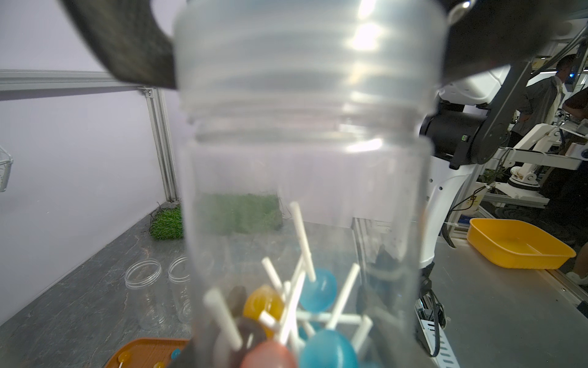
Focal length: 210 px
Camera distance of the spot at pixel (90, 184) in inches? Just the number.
21

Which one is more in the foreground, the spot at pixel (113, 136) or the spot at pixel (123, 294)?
spot at pixel (123, 294)

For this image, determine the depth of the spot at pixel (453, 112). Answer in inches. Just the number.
11

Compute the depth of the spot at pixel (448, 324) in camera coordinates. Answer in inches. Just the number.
18

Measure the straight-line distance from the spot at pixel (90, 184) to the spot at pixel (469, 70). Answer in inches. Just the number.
30

